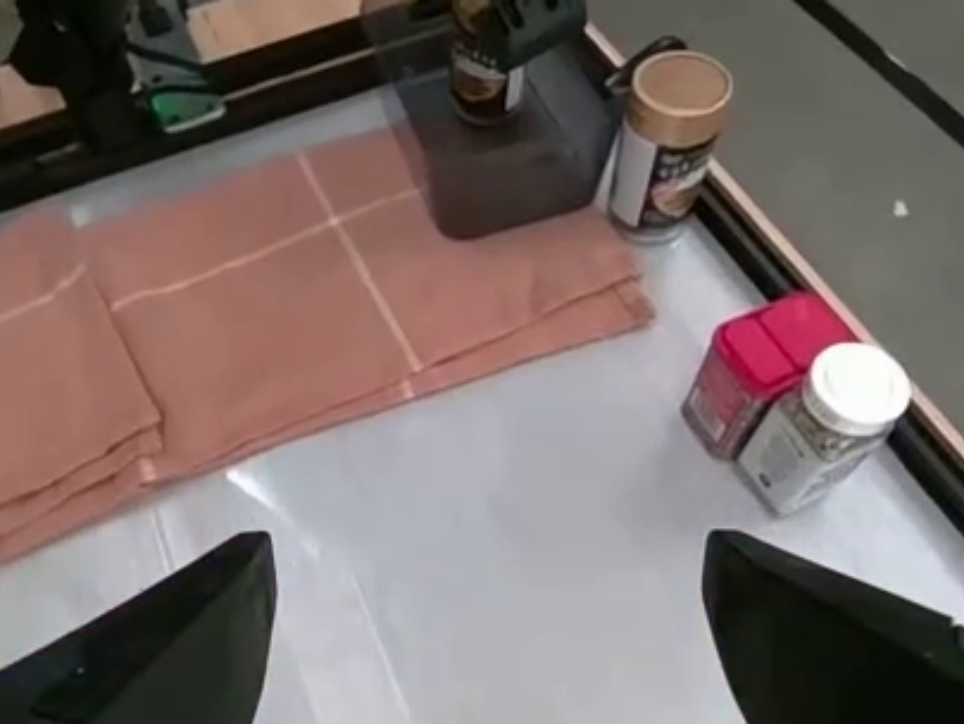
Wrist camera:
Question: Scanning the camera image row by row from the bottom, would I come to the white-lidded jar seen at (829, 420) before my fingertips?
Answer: No.

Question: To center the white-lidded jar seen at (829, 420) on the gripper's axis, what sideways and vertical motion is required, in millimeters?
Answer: The in-plane displacement from the gripper axis to the white-lidded jar seen at (829, 420) amounts to 179 mm right and 66 mm down.

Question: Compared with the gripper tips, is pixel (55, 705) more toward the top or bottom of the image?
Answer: Pixel (55, 705) is closer to the bottom edge than the gripper tips.

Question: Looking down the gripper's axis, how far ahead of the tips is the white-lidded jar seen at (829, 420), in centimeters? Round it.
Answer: Only counting the approach direction, the white-lidded jar seen at (829, 420) is forward of the fingertip plane by 25 cm.

